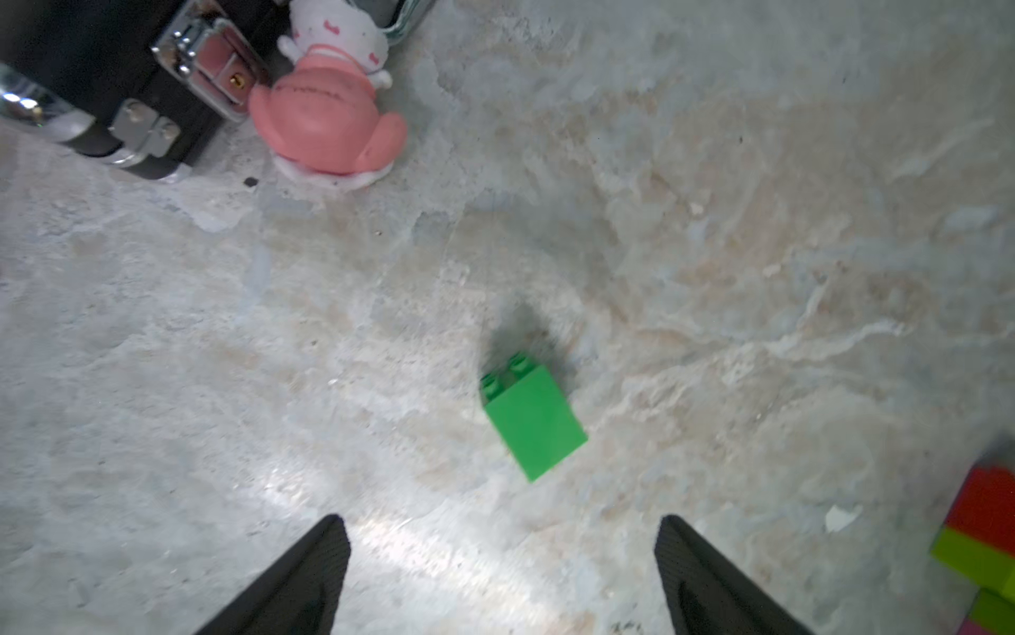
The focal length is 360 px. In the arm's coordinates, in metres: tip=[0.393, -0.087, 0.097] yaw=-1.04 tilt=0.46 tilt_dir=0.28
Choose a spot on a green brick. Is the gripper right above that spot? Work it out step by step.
Green brick: at (532, 423)
Going straight down, the gripper lands at: (480, 423)
Gap right in the image ~ 0.020 m
Gap up in the image ~ 0.008 m
Image right, in the arm's axes = (cos(yaw), sin(yaw)) = (cos(-1.04), sin(-1.04)) = (0.506, -0.862)
Image up, in the arm's axes = (-sin(yaw), cos(yaw)) = (0.862, 0.506)
Move = gap right * image right + gap up * image up = 0.020 * (0.506, -0.862) + 0.008 * (0.862, 0.506) = (0.017, -0.013) m
Target = tip + move = (0.393, -0.087) + (0.017, -0.013) = (0.410, -0.100) m
Length of the move = sqrt(0.017**2 + (-0.013)**2) = 0.021 m
Lined up (within 0.02 m)? 0.021 >= 0.02, so no
